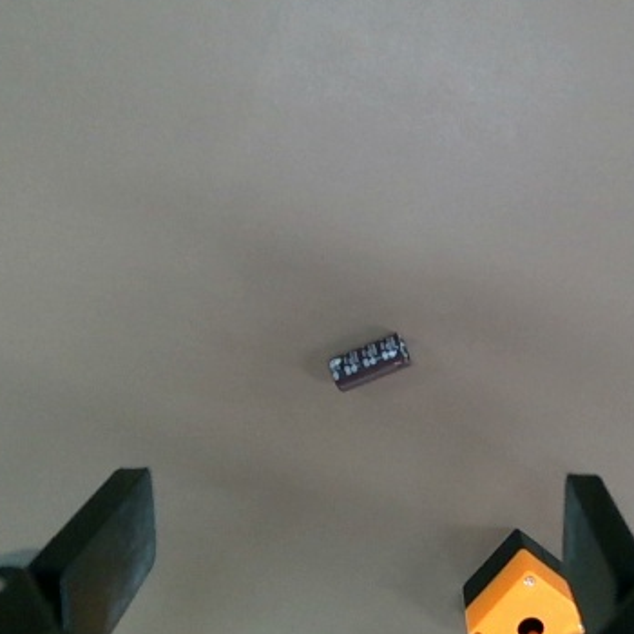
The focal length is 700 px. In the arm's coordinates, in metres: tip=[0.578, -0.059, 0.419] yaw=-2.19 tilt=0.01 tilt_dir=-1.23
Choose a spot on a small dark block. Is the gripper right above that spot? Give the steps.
Small dark block: pixel (384, 355)
Spot straight below the gripper: (392, 251)
Gap right in the image ≈ -0.007 m
Gap up in the image ≈ -0.083 m
Image right, in the arm's axes = (cos(yaw), sin(yaw)) = (cos(-2.19), sin(-2.19)) = (-0.580, -0.814)
Image up, in the arm's axes = (-sin(yaw), cos(yaw)) = (0.814, -0.580)
Move = gap right · image right + gap up · image up = -0.007 · (-0.580, -0.814) + (-0.083) · (0.814, -0.580) = (-0.064, 0.054) m
New position = tip + move = (0.578, -0.059) + (-0.064, 0.054) = (0.514, -0.005) m
Distance to move = √((-0.064)² + 0.054²) = 0.084 m
Lined up (within 0.02 m)? 0.084 ≥ 0.02, so no
